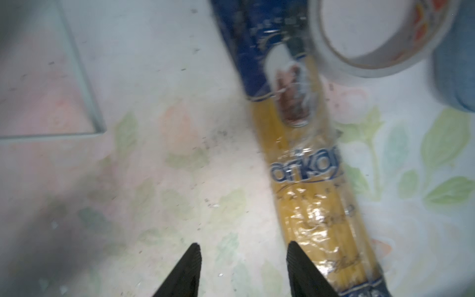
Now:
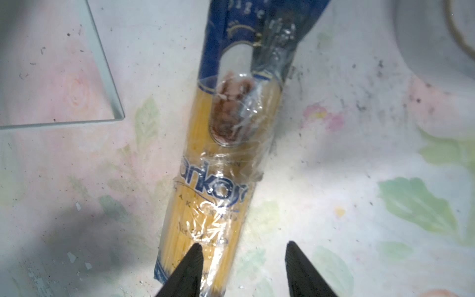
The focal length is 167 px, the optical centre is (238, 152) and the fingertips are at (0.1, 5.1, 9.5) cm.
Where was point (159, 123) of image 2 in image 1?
[138, 133]
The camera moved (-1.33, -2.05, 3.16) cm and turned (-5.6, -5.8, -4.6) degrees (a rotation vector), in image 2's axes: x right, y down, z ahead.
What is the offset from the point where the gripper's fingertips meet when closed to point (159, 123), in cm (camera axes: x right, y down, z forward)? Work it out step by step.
In image 1: (138, 133)
Lens distortion: small, but non-square pixels can throw off triangulation
Estimated depth ≈ 16.3 cm
Right of the camera ≈ -7.7 cm
Down from the camera ≈ -2.6 cm
From the fingertips = (right, down, depth) - fingertips = (-7.7, -2.6, 16.3) - (0.1, 5.1, 9.5) = (-7.8, -7.7, 6.8) cm
Would the fingertips close on that exact spot? no
